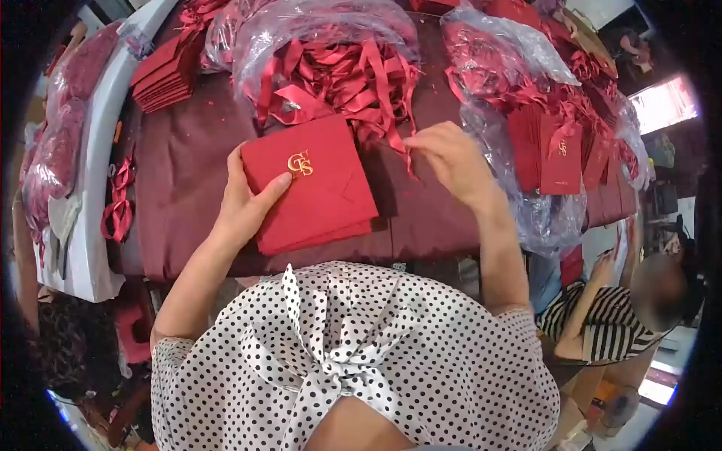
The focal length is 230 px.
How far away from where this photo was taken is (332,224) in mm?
262

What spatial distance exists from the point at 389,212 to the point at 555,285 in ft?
2.47

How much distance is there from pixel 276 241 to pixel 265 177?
7.8 centimetres

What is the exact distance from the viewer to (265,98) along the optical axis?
0.25 metres

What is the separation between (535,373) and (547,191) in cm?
29.9

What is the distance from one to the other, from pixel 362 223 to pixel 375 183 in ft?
0.26

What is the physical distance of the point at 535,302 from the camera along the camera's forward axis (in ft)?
2.04

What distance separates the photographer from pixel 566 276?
0.57 m

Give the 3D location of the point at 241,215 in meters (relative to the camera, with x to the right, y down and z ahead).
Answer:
(-0.128, -0.010, 0.225)

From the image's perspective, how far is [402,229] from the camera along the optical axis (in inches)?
12.78

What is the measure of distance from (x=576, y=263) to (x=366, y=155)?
86.5 cm

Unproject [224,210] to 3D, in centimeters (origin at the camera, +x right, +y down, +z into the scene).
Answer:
(-15.3, -1.6, 22.7)

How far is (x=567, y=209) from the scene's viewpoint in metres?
0.34

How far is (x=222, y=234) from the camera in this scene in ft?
0.72

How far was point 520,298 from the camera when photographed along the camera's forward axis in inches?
10.93

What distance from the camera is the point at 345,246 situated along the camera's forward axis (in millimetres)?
319

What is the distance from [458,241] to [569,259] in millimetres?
667

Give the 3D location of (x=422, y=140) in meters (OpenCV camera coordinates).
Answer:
(0.075, -0.102, 0.262)
